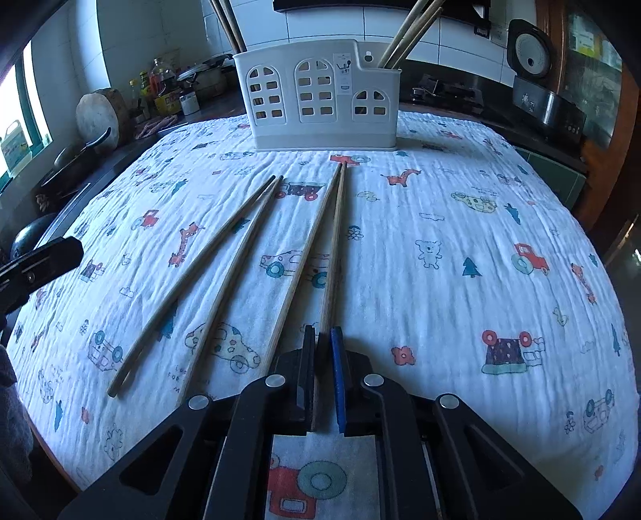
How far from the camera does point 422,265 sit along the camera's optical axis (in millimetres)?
156

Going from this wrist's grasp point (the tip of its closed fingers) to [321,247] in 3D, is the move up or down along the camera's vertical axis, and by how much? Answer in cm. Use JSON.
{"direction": "up", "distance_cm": 5.4}

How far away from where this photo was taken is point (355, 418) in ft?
0.205

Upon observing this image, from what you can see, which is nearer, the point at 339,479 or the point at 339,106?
the point at 339,479

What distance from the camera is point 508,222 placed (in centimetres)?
17.9

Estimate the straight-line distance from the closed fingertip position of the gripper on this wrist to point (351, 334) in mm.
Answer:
16

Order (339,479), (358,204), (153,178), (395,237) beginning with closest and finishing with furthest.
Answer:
(339,479) < (395,237) < (358,204) < (153,178)

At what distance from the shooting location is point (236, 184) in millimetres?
240

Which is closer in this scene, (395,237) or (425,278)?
(425,278)

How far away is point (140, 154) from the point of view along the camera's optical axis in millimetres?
579

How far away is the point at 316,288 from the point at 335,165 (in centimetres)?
15.9

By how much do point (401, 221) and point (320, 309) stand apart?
0.099 meters

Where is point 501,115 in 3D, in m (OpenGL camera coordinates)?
(0.646, 0.559, -0.556)

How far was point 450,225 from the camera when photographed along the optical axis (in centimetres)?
17.8

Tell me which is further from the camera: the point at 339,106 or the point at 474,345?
the point at 339,106

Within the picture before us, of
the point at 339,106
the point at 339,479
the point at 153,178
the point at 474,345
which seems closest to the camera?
the point at 339,479

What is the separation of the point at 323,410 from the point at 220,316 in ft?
0.269

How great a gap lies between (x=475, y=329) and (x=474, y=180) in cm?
19.0

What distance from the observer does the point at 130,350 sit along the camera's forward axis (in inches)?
4.90

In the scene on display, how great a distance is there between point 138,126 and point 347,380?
104.4 cm

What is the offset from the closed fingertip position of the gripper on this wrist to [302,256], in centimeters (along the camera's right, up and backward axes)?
(-1.2, 4.7, -3.5)

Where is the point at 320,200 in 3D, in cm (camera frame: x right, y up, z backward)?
(0.1, 6.2, -20.6)

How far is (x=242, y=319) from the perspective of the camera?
14.0cm

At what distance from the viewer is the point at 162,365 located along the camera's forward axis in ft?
0.402

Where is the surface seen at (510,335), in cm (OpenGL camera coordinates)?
(11.9, -4.0, -11.6)

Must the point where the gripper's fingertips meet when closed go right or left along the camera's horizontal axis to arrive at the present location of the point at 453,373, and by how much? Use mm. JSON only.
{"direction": "right", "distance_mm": 70}

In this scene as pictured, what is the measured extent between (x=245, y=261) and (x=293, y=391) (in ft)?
0.373
